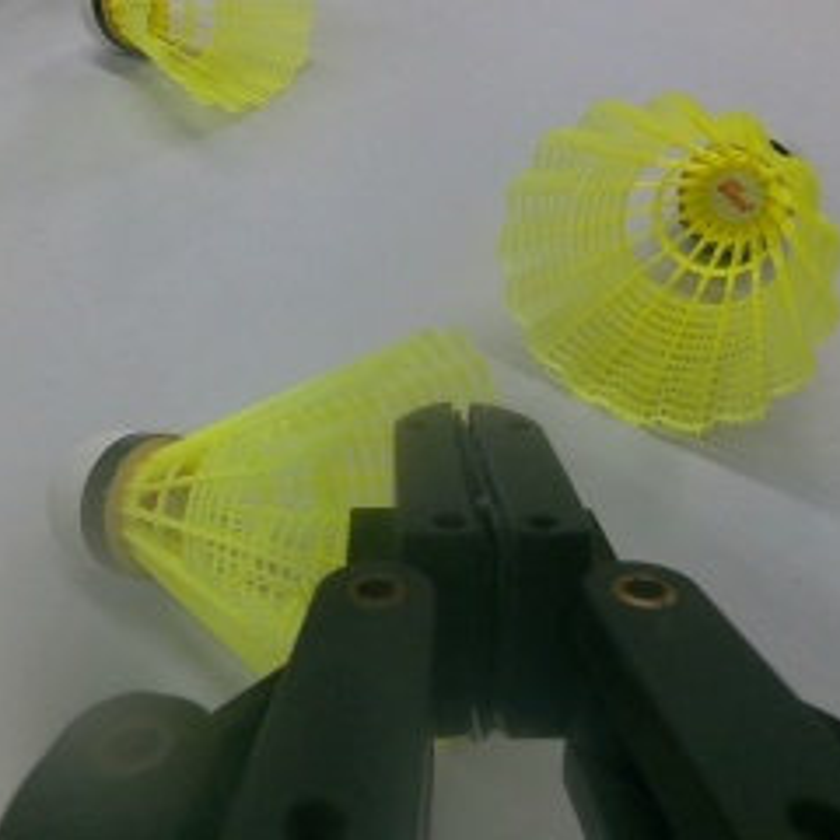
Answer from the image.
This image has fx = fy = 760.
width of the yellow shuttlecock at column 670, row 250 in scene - 6 cm
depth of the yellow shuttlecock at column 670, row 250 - 18 cm
